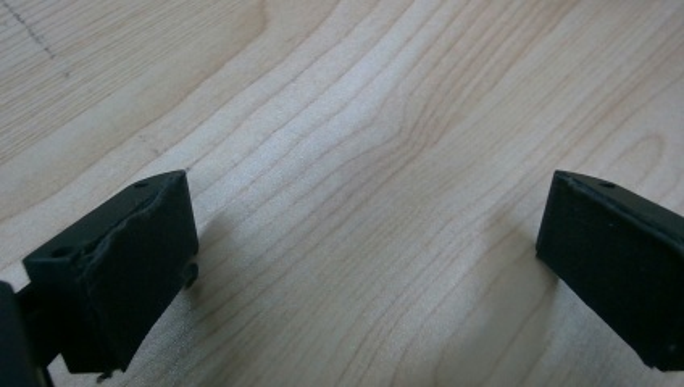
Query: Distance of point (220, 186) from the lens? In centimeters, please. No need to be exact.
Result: 10
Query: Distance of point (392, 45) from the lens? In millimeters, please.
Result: 122
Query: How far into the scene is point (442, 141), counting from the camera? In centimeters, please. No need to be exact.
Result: 11
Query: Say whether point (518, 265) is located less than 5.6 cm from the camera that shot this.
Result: No
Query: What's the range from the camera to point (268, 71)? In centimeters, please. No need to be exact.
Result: 12
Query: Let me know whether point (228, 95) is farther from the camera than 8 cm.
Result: Yes
